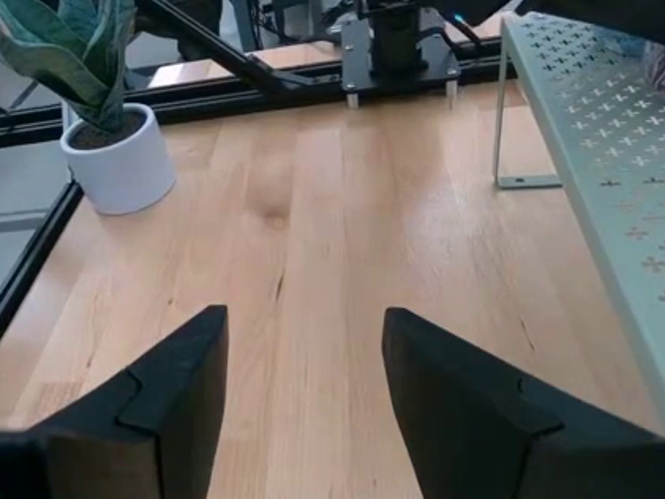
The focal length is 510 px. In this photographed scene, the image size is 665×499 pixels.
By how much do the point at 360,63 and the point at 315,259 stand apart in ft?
0.975

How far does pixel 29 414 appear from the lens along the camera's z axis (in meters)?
0.332

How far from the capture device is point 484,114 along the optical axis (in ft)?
1.786

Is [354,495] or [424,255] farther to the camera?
[424,255]

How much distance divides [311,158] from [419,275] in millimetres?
192

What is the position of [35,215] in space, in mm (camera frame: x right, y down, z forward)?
(-1212, -139, 1954)

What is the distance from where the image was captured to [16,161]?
2.325 m

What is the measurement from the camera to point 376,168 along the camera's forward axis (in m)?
0.499

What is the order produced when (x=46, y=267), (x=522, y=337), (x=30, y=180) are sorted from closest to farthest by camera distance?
1. (x=522, y=337)
2. (x=46, y=267)
3. (x=30, y=180)

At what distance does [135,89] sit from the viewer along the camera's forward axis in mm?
671

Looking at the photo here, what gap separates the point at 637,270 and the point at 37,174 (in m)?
2.516

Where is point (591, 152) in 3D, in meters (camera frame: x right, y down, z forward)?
(0.117, -0.045, 0.251)

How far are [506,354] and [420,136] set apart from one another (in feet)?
0.864

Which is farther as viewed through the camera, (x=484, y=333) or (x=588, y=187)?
(x=484, y=333)

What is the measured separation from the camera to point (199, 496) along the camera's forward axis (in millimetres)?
81

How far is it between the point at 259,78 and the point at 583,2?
407 mm

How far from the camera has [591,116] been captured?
275 millimetres

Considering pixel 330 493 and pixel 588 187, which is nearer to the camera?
pixel 588 187

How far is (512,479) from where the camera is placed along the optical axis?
6.5 centimetres

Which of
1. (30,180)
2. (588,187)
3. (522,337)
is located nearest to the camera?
(588,187)

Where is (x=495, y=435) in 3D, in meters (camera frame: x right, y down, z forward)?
(0.020, 0.023, 0.068)

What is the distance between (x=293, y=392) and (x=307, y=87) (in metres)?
0.386

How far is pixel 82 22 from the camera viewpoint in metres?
0.412
